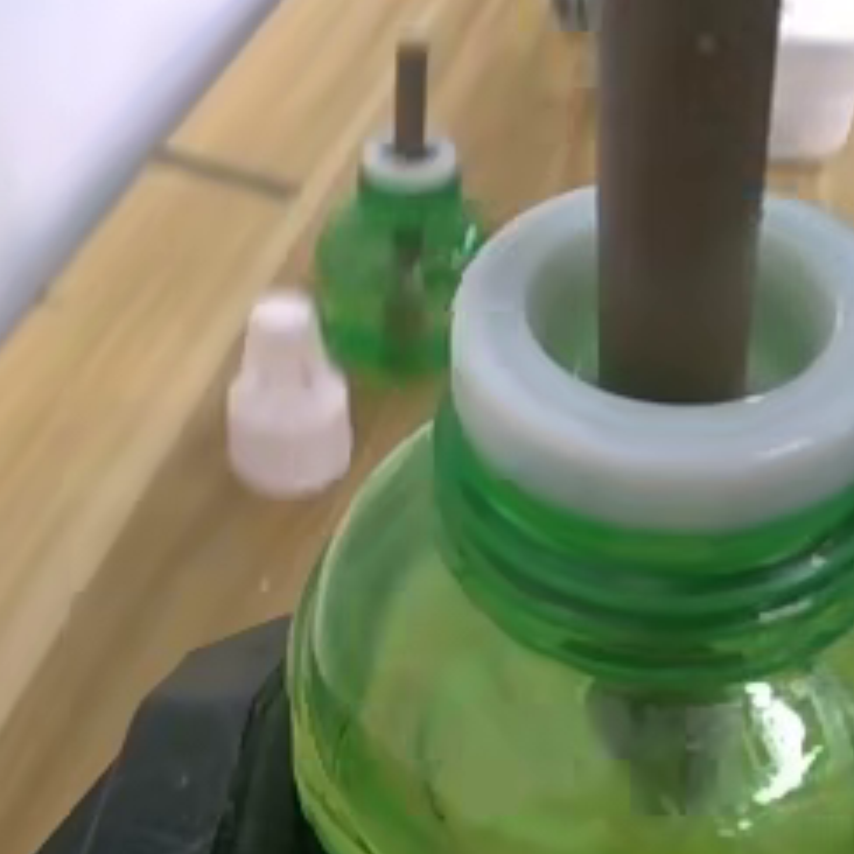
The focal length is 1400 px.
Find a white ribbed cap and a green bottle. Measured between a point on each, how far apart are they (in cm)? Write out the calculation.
White ribbed cap: at (288, 393), depth ~ 28.5 cm
Green bottle: at (652, 677), depth ~ 6.8 cm
Gap in the image plane ~ 6.2 cm
Depth gap = 28.5 - 6.8 = 21.7 cm
Distance = sqrt(gap in the image plane**2 + depth gap**2) = sqrt(6.2**2 + 21.7**2) = 22.6 cm
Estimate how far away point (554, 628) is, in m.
0.068
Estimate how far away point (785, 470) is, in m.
0.061
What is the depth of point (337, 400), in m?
0.292
